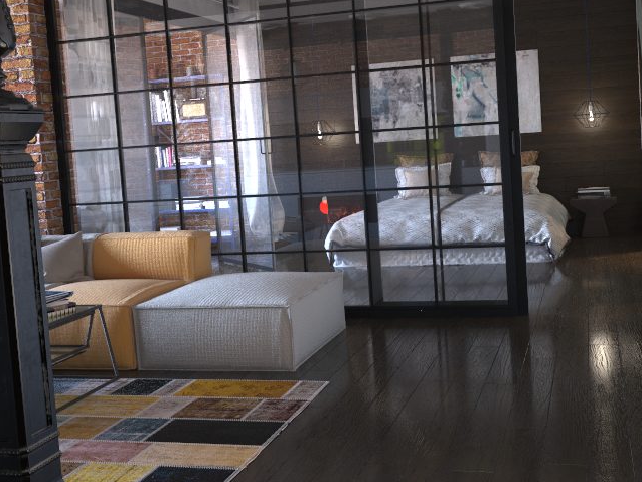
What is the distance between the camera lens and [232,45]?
19.0 ft

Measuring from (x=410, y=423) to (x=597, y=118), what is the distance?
6448 mm

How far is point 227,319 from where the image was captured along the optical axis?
4.57m

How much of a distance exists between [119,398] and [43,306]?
211 centimetres

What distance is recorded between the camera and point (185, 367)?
469cm

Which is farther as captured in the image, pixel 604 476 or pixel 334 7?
pixel 334 7

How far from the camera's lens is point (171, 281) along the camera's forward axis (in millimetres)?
5328

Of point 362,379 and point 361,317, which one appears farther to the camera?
point 361,317

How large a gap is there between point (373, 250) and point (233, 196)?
1.00 metres

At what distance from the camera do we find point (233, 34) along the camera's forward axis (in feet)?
18.9

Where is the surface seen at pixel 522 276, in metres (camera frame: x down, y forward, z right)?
(0.22, 5.46, 1.24)

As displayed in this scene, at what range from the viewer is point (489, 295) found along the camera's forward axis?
217 inches

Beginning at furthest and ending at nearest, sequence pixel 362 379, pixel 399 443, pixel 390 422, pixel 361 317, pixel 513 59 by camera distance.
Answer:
pixel 361 317 > pixel 513 59 > pixel 362 379 > pixel 390 422 > pixel 399 443

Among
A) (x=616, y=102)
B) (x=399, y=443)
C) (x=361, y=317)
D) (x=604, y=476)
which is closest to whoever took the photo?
(x=604, y=476)

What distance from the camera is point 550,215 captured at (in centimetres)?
775

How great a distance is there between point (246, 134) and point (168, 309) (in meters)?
1.59

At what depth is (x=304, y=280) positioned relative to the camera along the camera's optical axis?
505 centimetres

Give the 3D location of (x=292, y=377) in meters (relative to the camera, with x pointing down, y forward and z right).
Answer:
(0.67, 4.40, -0.14)

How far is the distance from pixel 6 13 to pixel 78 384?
9.14ft

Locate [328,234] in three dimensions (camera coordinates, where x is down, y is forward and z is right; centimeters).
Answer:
(-4, 575, 5)

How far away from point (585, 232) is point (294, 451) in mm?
6326

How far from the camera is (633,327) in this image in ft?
16.3

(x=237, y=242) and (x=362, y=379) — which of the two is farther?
(x=237, y=242)
